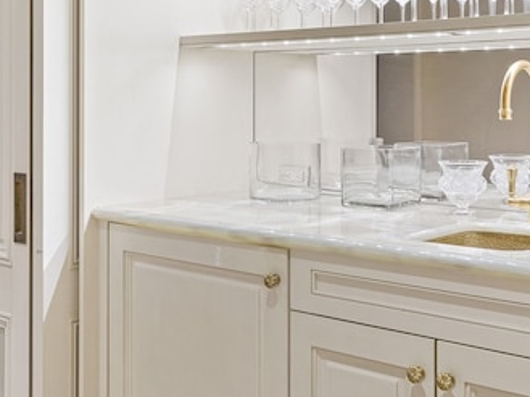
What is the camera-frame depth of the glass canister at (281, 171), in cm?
258.4
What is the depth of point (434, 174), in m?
2.391
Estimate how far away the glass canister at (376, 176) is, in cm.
239.1
